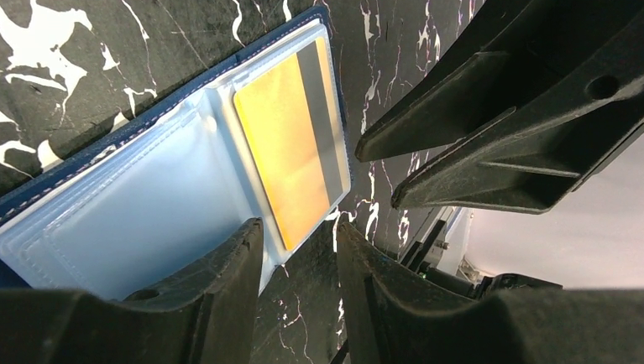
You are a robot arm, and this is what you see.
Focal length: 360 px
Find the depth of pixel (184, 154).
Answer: The depth is 4.5 in.
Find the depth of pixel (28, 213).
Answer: The depth is 3.3 in.
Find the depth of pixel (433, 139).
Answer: The depth is 7.0 in.
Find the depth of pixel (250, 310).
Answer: The depth is 4.4 in.
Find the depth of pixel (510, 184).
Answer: The depth is 6.8 in.
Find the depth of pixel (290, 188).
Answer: The depth is 6.4 in.
